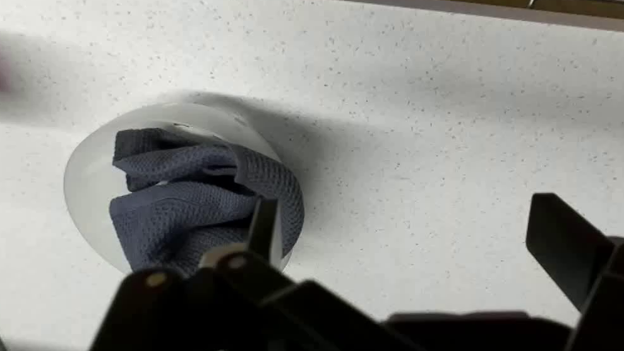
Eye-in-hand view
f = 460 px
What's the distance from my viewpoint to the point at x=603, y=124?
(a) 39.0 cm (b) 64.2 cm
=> a
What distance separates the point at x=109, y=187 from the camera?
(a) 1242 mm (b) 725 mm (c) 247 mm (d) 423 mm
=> d
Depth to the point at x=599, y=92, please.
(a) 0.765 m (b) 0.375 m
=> b
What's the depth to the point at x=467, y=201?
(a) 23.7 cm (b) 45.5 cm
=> b
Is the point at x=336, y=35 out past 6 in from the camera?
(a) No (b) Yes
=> b
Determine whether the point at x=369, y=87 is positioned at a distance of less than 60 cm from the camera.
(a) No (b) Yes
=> b
